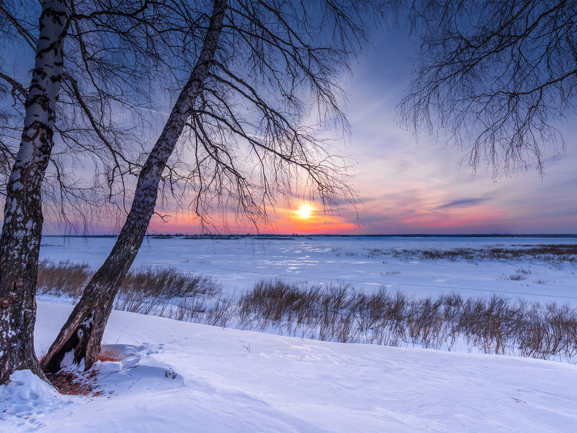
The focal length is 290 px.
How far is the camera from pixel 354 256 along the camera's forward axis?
27.9 m

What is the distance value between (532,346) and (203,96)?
21.1ft

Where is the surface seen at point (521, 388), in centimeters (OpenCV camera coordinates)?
(191, 141, 233)

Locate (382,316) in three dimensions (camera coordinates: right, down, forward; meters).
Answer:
(2.36, 2.51, 7.20)

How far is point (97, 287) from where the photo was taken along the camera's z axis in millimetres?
2702

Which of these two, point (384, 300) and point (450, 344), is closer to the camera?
point (450, 344)

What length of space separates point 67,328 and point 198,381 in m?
1.32

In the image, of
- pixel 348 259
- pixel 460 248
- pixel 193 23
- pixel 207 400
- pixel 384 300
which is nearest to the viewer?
pixel 207 400

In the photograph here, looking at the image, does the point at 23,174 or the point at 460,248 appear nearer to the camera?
the point at 23,174

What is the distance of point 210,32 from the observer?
3031 mm

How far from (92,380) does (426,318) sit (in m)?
6.66

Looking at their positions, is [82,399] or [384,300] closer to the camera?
[82,399]

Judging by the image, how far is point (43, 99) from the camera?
86.0 inches

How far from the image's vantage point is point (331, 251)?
115 ft

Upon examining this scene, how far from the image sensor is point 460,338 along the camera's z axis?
18.2 feet

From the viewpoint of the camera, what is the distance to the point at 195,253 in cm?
3002

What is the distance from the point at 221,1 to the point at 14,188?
256 centimetres

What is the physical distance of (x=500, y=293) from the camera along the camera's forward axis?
1033 cm

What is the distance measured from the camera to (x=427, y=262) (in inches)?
851

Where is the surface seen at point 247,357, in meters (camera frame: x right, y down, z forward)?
(-0.43, 1.47, 3.04)

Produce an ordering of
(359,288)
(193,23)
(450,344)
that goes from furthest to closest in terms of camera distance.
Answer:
(359,288), (450,344), (193,23)

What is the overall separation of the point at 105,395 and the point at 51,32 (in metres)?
2.70

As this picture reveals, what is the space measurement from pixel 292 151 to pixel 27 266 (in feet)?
8.67
